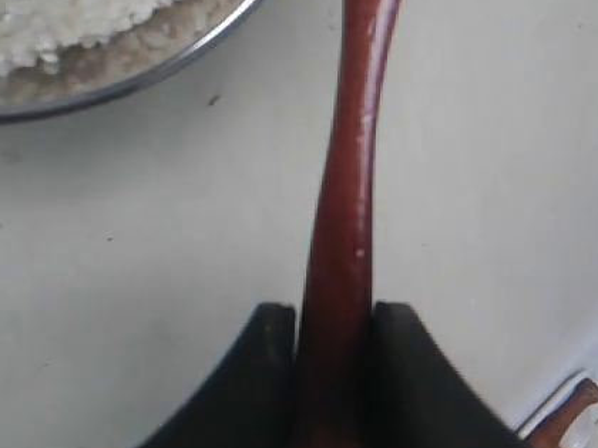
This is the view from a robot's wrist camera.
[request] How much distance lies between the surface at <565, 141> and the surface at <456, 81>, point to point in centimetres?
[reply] 13.2 centimeters
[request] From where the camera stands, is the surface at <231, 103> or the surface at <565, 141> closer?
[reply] The surface at <231, 103>
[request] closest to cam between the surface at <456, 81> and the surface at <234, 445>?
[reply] The surface at <234, 445>
